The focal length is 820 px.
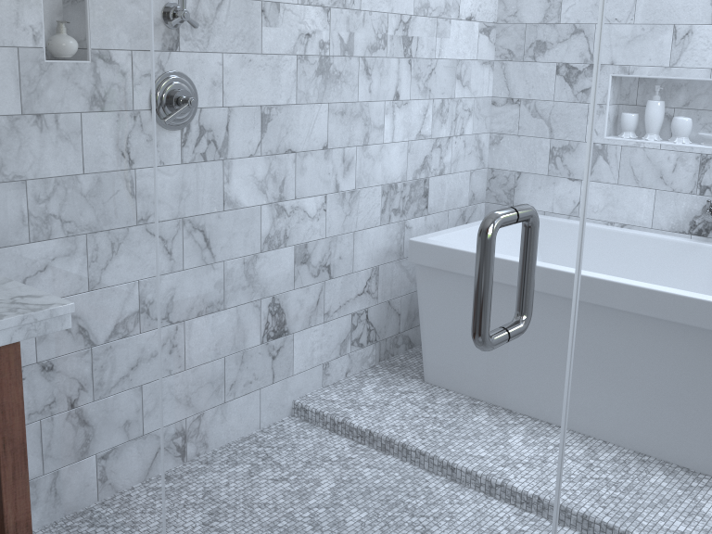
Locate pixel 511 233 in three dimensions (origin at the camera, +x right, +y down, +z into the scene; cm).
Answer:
(90, -20, 473)

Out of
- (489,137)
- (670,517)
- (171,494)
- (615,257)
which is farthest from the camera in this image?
(489,137)

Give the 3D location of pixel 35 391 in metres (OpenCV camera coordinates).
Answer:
(-1.51, 0.59, 3.94)

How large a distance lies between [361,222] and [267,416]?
1148 mm

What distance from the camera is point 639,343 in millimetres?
3839

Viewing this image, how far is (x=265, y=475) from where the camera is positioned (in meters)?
3.56

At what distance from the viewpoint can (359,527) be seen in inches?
126

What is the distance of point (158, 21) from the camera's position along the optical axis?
426cm

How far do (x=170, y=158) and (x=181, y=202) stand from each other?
0.24 m

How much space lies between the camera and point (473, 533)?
3200 millimetres

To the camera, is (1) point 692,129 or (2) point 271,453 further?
(1) point 692,129

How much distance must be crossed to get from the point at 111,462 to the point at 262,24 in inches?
92.6

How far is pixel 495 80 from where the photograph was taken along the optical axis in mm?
5141

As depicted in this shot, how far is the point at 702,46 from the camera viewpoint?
4.72 metres

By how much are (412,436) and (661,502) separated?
1075 millimetres

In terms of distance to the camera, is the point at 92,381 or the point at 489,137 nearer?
the point at 92,381

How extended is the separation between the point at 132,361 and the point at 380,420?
1.17m

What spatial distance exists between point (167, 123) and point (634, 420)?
2627 millimetres

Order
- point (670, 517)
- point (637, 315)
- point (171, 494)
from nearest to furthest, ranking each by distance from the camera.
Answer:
point (670, 517)
point (171, 494)
point (637, 315)

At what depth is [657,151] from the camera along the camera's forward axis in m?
4.70

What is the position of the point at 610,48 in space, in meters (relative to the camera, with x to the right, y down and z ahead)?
(1.54, -1.32, 4.91)

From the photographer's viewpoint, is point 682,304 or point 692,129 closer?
point 682,304

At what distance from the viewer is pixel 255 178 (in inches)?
164
